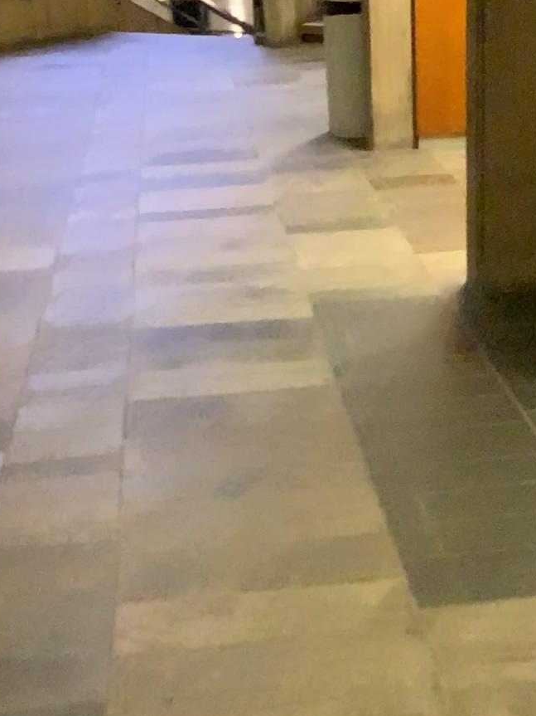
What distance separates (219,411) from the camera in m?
3.60

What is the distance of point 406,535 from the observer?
2865 millimetres

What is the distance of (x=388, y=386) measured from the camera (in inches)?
146

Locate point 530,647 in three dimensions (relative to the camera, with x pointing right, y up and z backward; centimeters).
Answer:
(49, -54, -243)

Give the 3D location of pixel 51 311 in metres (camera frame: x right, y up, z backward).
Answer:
(-0.73, 0.15, -4.49)

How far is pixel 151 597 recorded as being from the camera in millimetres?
2681

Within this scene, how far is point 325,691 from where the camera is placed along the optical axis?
2340mm

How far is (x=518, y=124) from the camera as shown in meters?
4.27

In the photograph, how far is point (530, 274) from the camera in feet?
14.5

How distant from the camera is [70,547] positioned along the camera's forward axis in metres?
2.90

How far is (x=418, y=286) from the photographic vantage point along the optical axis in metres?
4.53
